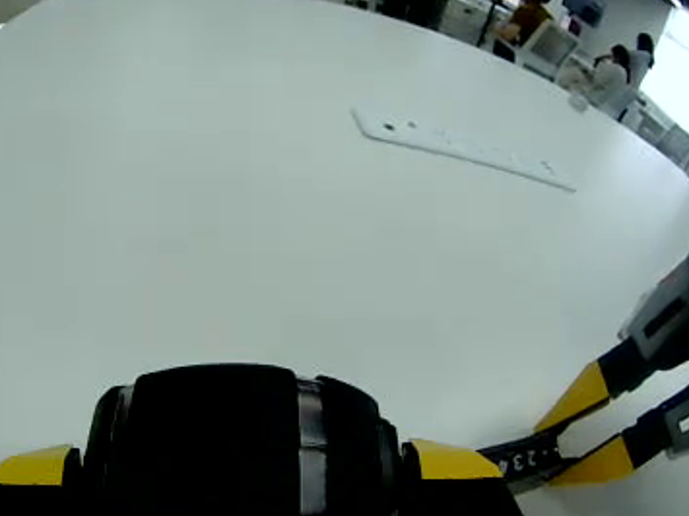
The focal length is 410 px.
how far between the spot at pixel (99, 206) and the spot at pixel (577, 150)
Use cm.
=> 67.5 cm.
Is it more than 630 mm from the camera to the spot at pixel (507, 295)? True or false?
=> False.
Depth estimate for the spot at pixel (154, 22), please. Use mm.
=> 426 mm.
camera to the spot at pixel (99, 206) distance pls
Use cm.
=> 20.2 cm.
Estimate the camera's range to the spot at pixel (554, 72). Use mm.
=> 2835 mm.
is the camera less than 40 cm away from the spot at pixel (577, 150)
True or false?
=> False.
